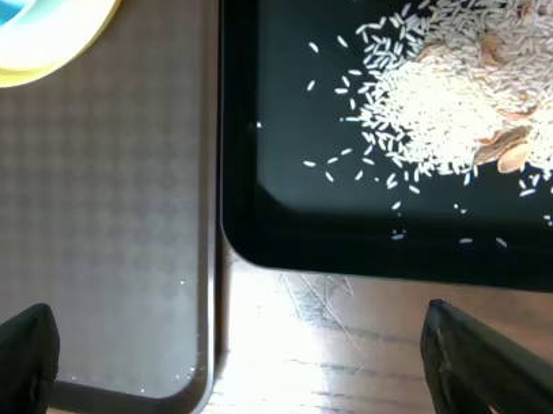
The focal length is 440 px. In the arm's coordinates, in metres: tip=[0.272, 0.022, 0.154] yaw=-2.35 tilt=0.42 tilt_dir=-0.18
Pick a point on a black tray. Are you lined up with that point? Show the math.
Black tray: at (306, 223)
Spot straight below the gripper: (301, 216)
Error right in the image ~ 0.003 m
Error up in the image ~ -0.004 m
Image right, in the arm's axes = (cos(yaw), sin(yaw)) = (cos(-2.35), sin(-2.35)) = (-0.703, -0.711)
Image up, in the arm's axes = (-sin(yaw), cos(yaw)) = (0.711, -0.703)
Move = error right * image right + error up * image up = 0.003 * (-0.703, -0.711) + (-0.004) * (0.711, -0.703) = (-0.005, 0.001) m
New position = tip + move = (0.272, 0.022) + (-0.005, 0.001) = (0.267, 0.023) m
Length of the move = sqrt((-0.005)**2 + 0.001**2) = 0.005 m
Lined up (within 0.02 m)? 0.005 < 0.02, so yes
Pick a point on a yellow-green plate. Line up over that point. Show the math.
Yellow-green plate: at (7, 75)
Spot straight below the gripper: (301, 216)
Error right in the image ~ -0.187 m
Error up in the image ~ 0.084 m
Image right, in the arm's axes = (cos(yaw), sin(yaw)) = (cos(-2.35), sin(-2.35)) = (-0.703, -0.711)
Image up, in the arm's axes = (-sin(yaw), cos(yaw)) = (0.711, -0.703)
Move = error right * image right + error up * image up = -0.187 * (-0.703, -0.711) + 0.084 * (0.711, -0.703) = (0.191, 0.074) m
New position = tip + move = (0.272, 0.022) + (0.191, 0.074) = (0.463, 0.096) m
Length of the move = sqrt(0.191**2 + 0.074**2) = 0.205 m
Lined up to begin with (within 0.02 m)? 0.205 >= 0.02, so no
